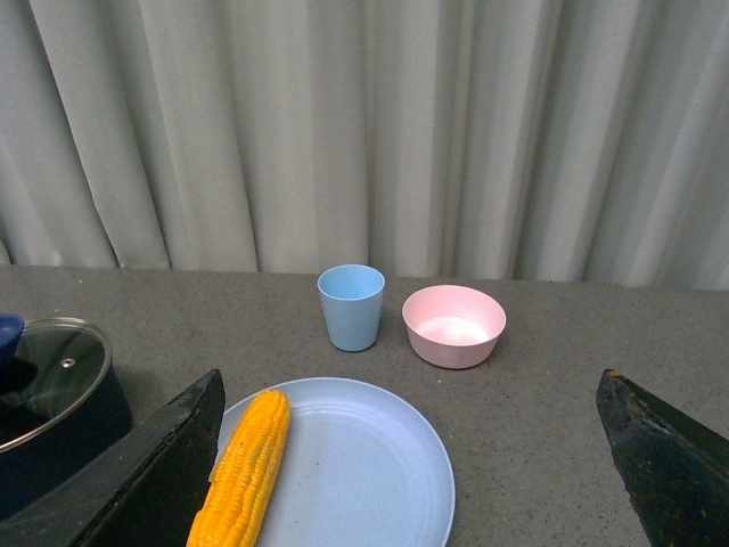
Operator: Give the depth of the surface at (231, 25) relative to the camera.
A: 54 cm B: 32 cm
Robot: A
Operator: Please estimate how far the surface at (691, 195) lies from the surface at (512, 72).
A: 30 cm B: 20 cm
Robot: A
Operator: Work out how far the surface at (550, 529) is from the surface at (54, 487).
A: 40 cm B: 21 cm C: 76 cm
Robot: A
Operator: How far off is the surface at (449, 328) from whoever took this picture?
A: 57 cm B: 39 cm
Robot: A
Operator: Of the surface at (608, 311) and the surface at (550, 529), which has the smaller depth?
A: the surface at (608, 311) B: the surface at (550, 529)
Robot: B
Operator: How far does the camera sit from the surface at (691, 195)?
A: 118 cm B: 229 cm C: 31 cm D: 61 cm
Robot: D
